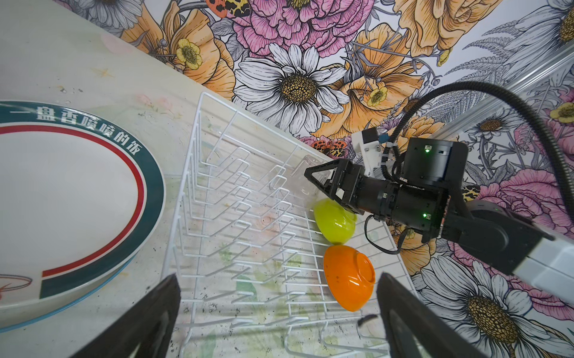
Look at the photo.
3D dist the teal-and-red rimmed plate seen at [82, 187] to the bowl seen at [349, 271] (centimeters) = 41.5
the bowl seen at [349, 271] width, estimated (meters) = 0.098
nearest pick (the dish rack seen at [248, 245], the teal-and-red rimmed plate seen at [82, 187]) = teal-and-red rimmed plate
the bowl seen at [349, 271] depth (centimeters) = 37.3
